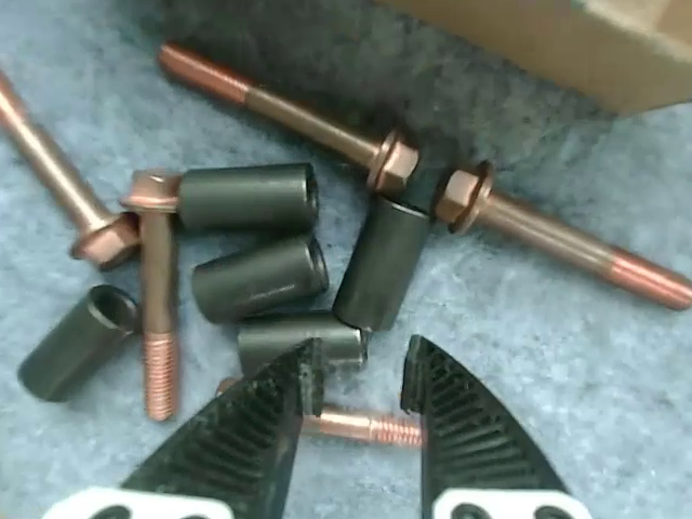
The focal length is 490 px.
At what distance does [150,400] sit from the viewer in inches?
5.76

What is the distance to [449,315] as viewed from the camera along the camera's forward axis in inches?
5.52

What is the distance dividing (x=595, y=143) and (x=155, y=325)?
13.0 centimetres

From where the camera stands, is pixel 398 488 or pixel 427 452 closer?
pixel 427 452

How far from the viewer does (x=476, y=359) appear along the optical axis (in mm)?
142

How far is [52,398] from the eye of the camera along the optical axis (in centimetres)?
14.1

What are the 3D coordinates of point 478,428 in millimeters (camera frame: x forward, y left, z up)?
(93, -23, -32)

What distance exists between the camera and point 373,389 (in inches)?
5.77

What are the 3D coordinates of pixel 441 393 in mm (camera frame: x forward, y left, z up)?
(104, -18, -28)

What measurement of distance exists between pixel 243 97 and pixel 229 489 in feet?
0.31

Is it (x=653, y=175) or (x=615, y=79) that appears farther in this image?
(x=653, y=175)

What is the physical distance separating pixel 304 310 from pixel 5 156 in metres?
0.10

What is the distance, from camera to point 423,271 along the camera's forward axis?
0.455 feet

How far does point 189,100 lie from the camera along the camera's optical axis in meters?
0.14

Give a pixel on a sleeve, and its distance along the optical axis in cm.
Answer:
(277,331), 13.2 cm

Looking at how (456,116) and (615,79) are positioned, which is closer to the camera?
(615,79)

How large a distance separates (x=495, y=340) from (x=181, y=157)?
0.340ft

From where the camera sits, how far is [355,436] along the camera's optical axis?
0.14 meters
